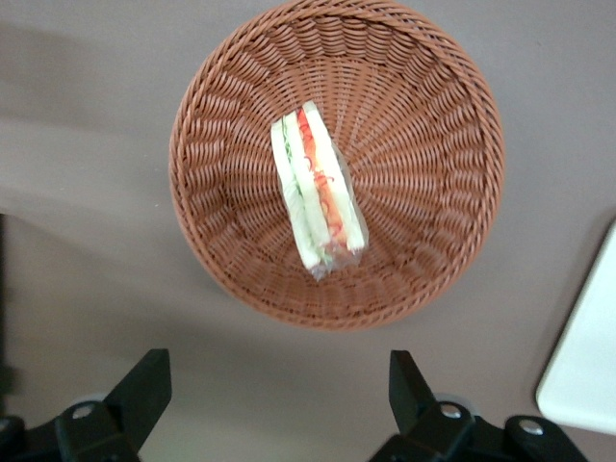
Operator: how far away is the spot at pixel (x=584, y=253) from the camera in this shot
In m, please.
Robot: Around 0.391 m.
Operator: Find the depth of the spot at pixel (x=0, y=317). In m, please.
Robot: Somewhere near 0.453 m.
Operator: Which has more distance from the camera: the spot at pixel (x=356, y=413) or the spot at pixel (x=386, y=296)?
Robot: the spot at pixel (x=356, y=413)
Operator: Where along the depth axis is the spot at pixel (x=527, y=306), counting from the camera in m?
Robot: Close to 0.411 m.
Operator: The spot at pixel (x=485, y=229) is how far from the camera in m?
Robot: Its depth is about 0.332 m.
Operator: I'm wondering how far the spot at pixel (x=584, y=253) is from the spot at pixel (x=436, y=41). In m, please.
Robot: I get 0.274 m.
